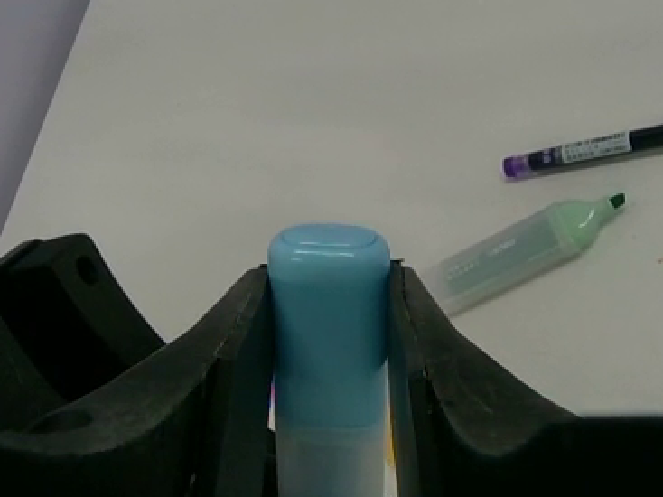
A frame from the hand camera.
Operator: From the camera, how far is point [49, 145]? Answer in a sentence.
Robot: Point [49, 145] sits about 59.7 cm away.
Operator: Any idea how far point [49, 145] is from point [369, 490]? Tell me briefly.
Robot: Looks like 52.2 cm.
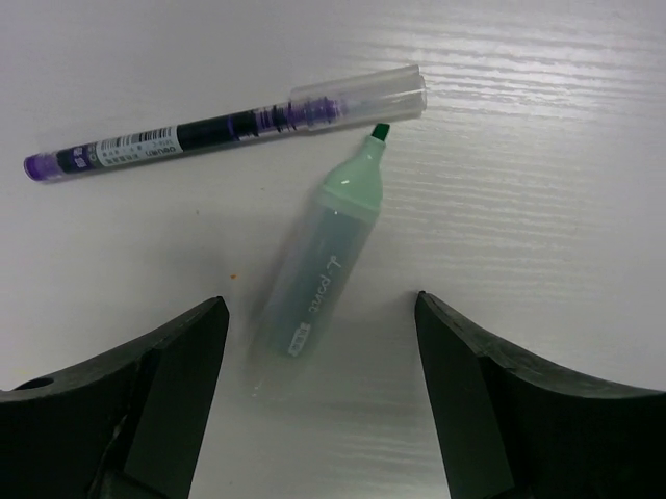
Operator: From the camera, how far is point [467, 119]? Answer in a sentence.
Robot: Point [467, 119] sits about 14.0 cm away.
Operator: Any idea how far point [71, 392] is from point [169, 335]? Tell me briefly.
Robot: Looks like 3.9 cm.
